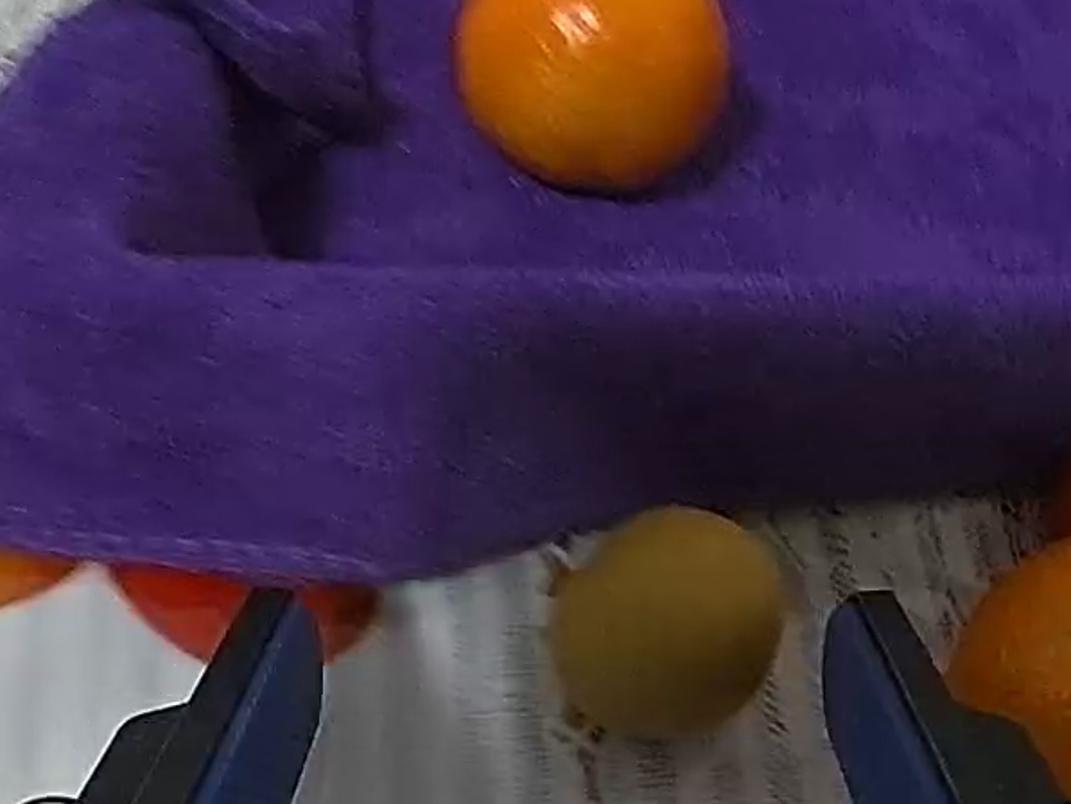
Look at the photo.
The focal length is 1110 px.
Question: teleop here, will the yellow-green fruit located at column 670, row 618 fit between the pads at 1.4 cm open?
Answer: Nope

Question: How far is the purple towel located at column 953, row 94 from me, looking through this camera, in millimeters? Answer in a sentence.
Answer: Relative to the camera, the purple towel located at column 953, row 94 sits at a depth of 224 mm.

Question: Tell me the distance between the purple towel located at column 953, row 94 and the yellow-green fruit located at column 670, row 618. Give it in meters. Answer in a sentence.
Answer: As the crow flies, the purple towel located at column 953, row 94 to the yellow-green fruit located at column 670, row 618 is 0.151 m.

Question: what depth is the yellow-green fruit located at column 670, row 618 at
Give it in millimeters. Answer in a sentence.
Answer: The z-distance from the camera to the yellow-green fruit located at column 670, row 618 is 119 mm.

